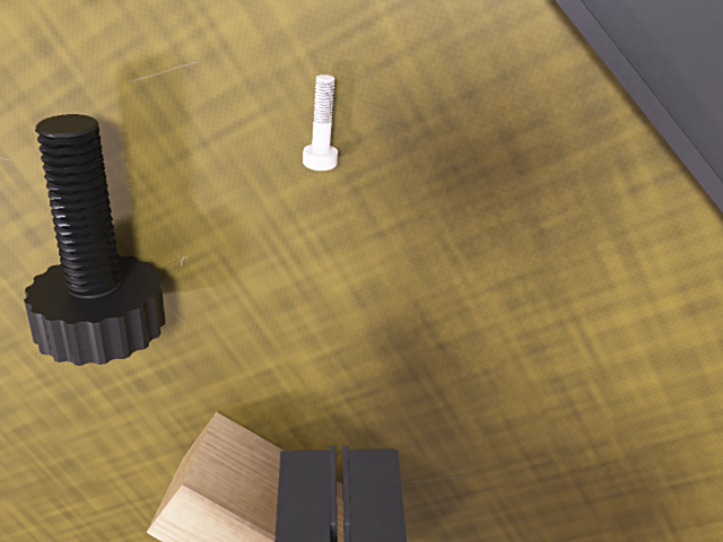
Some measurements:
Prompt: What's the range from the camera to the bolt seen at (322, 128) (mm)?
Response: 231 mm

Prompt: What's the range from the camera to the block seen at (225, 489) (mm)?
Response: 286 mm

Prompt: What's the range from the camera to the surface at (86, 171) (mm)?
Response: 228 mm

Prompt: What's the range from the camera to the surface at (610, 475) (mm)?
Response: 299 mm

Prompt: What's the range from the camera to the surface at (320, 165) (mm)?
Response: 235 mm

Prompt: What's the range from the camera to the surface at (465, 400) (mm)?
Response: 290 mm

